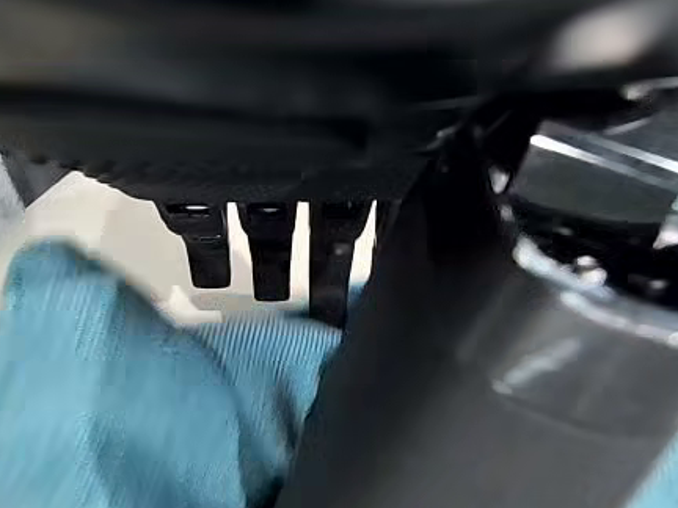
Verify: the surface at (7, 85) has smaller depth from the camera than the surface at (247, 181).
Yep
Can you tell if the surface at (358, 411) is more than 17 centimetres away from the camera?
Nope
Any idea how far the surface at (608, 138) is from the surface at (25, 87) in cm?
6.7
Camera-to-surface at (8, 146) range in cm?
6.2
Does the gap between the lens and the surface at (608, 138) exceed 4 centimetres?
Yep
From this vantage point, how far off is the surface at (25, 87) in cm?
5.2
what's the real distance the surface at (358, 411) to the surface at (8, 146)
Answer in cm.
6.2
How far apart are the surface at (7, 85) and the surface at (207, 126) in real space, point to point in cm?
2.3
